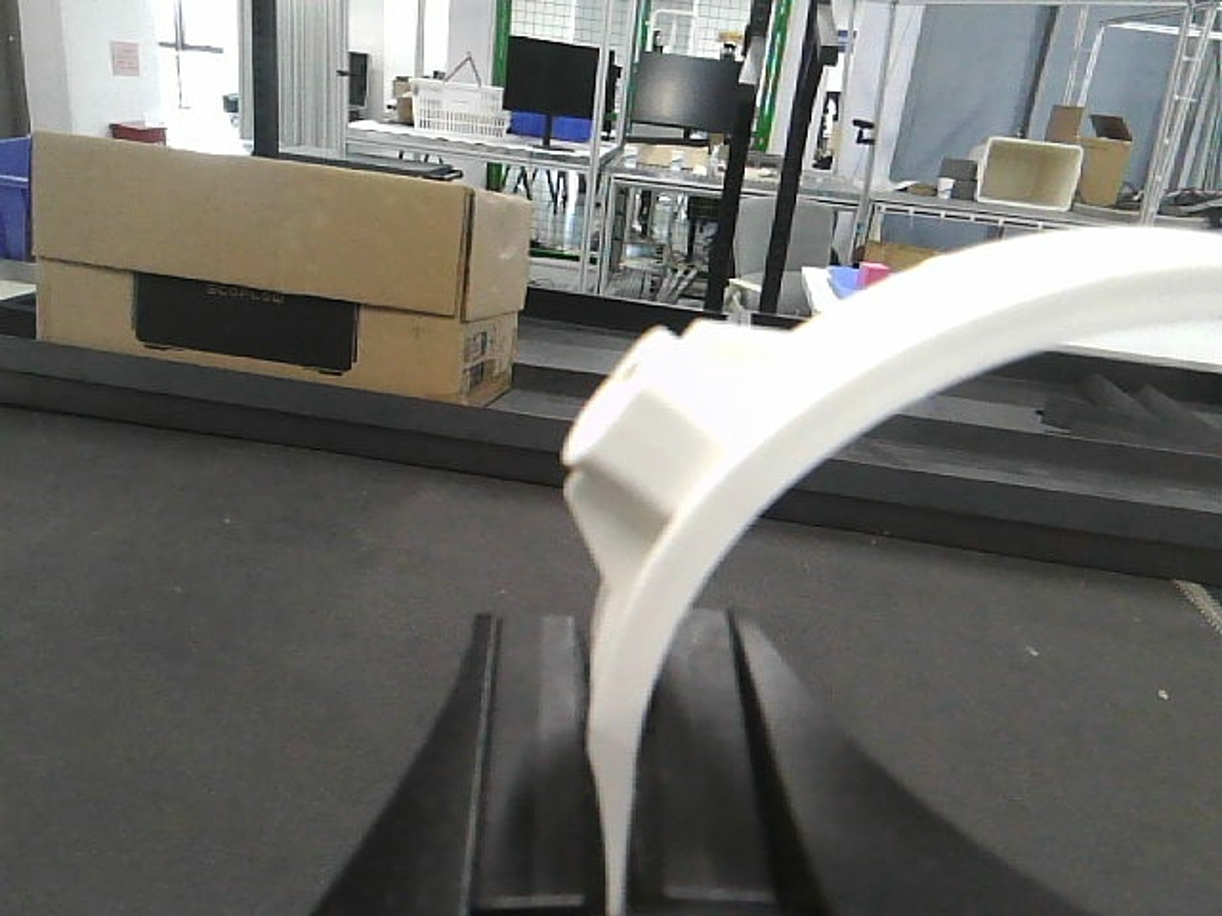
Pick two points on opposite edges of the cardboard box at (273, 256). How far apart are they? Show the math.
Physical span ≈ 21.7 cm
Edge pixels: (257, 372), (287, 162)
Apparent span = √((287 - 257)² + (372 - 162)²) = 212 px
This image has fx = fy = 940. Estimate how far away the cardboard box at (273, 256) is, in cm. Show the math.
Distance from the camera = focal length × physical span / apparent span = 940 × 21.7 / 212 = 96.2 cm
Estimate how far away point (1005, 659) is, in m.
0.76
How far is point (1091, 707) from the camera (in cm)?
71.0
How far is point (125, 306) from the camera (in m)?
0.99
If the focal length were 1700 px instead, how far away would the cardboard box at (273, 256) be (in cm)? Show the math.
Distance from the camera = focal length × physical span / apparent span = 1700 × 21.7 / 212 = 174.0 cm
